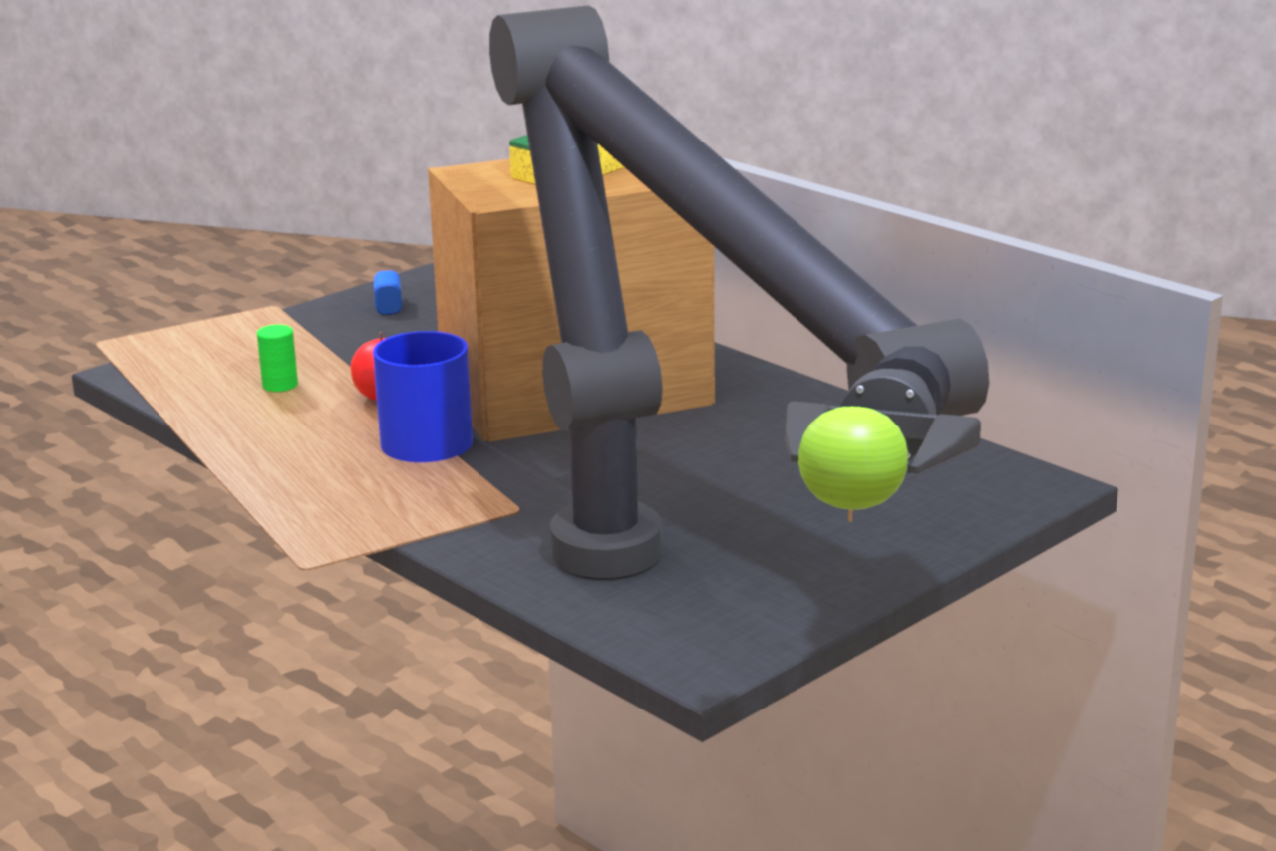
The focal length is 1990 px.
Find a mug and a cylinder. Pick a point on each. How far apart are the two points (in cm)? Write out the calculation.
Mug: at (423, 396), depth ≈ 189.0 cm
Cylinder: at (277, 358), depth ≈ 206.6 cm
Offset in the image plane ≈ 17.5 cm
Depth offset = 206.6 - 189.0 = 17.6 cm
Total distance = sqrt(offset in the image plane^2 + depth offset^2) = sqrt(17.5^2 + 17.6^2) = 24.8 cm
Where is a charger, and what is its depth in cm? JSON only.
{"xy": [387, 292], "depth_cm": 227.6}
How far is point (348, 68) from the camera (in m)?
5.191
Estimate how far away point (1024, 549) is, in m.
1.763
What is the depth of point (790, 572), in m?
1.708
